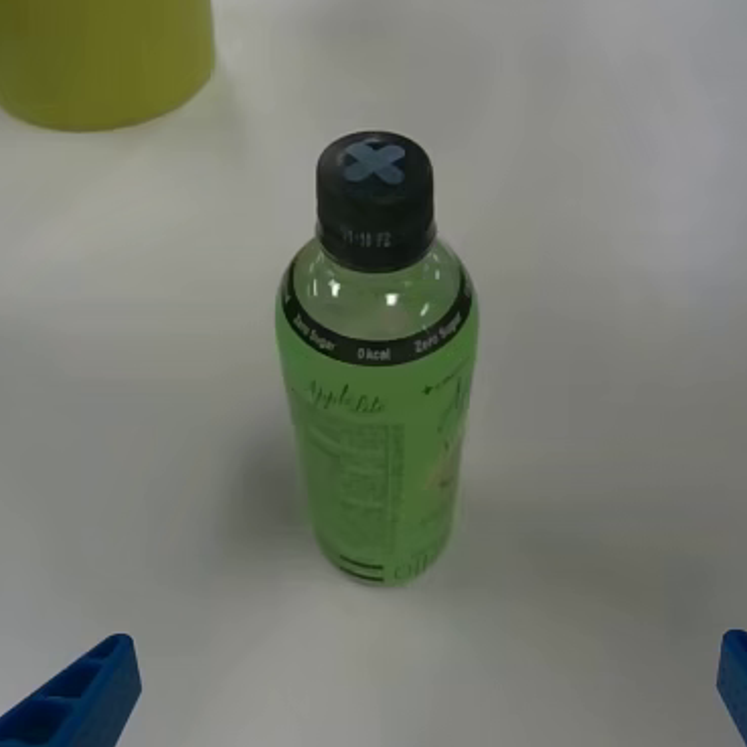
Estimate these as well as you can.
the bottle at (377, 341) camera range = 22.1 cm
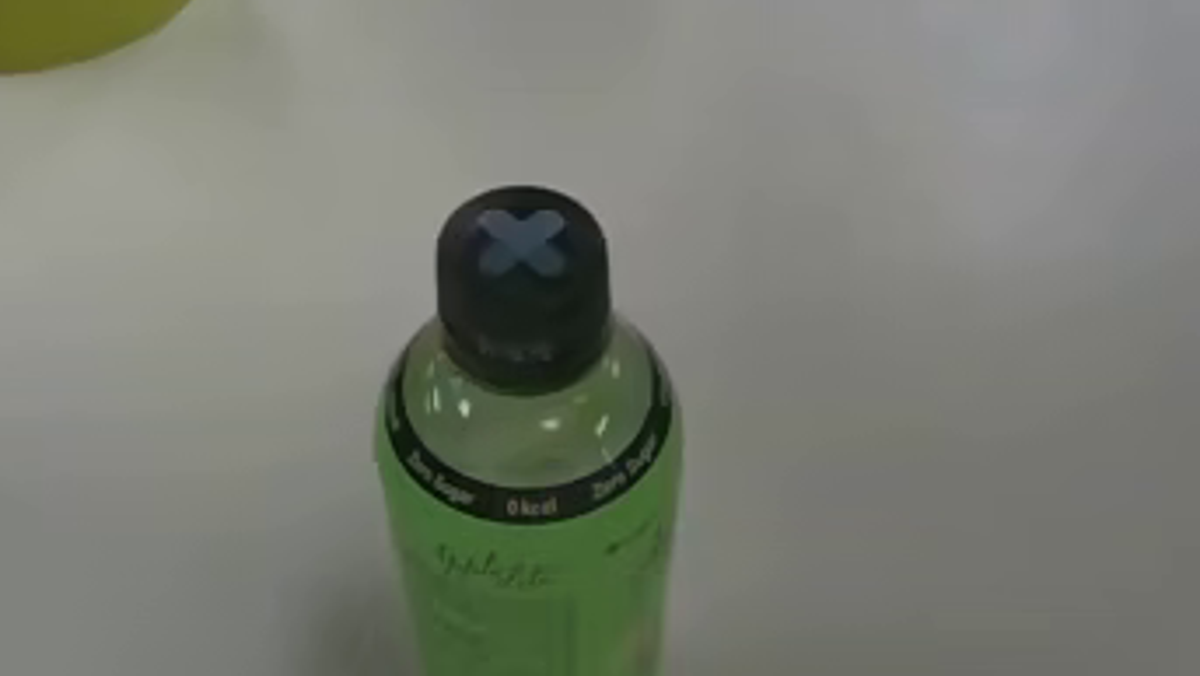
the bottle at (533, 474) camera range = 25.7 cm
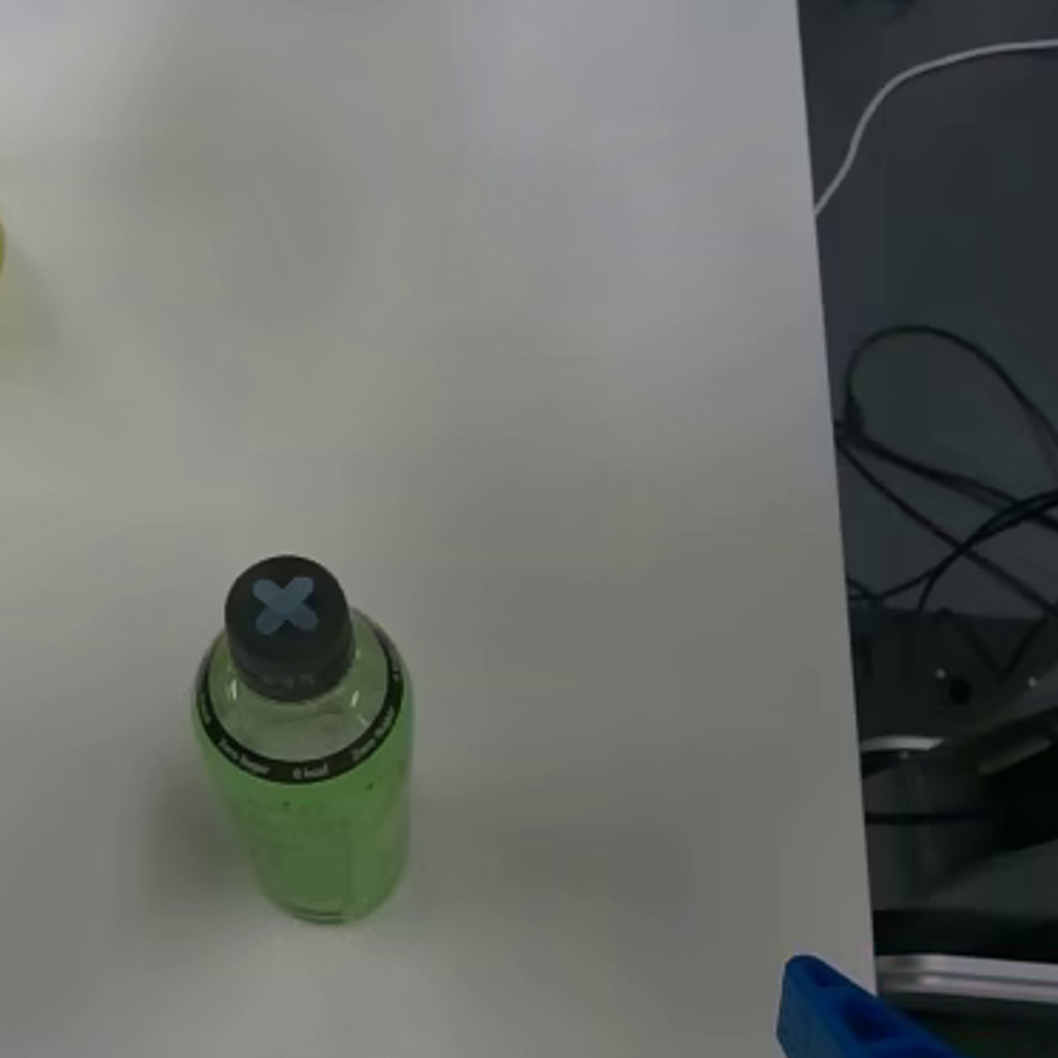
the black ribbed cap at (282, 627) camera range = 26.6 cm
